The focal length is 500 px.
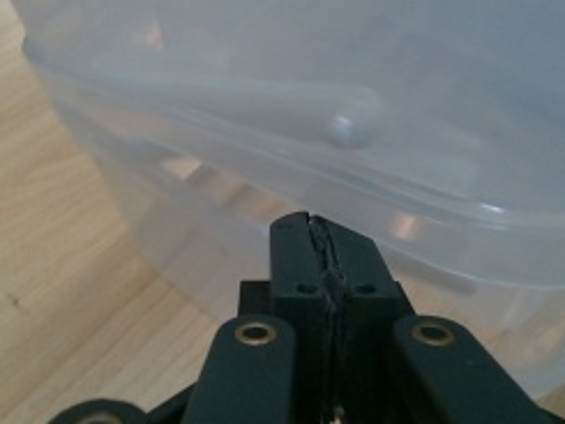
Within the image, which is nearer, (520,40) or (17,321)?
(17,321)

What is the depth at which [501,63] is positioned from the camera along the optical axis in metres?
0.32

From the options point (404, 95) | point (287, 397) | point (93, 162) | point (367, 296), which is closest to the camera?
point (287, 397)

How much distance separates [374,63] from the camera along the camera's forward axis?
310 millimetres

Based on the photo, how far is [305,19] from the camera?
31.4 cm

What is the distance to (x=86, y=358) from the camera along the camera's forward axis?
215 mm

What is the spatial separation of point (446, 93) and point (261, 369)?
28.0 centimetres

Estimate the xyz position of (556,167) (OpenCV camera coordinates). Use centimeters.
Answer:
(15.5, -2.5, 29.0)

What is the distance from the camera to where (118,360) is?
21.5cm

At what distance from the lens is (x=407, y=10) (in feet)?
1.06

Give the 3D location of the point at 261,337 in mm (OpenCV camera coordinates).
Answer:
(-3, 19, 75)

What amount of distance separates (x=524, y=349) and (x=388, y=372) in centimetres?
17.6

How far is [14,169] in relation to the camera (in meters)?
0.28

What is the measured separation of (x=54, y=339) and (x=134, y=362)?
0.04 m

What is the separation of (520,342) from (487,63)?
0.578 ft

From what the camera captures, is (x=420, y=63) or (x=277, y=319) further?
(x=420, y=63)

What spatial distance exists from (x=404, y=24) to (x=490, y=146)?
0.09 m

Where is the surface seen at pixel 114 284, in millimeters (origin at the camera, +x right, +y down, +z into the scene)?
(-81, 35, 237)

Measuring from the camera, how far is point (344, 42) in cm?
31.2

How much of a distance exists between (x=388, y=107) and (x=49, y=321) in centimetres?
21.7

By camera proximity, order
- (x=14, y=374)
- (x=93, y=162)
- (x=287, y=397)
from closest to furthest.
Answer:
1. (x=287, y=397)
2. (x=14, y=374)
3. (x=93, y=162)

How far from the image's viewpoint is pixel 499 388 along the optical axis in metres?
0.06

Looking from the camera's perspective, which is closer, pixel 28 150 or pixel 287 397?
pixel 287 397
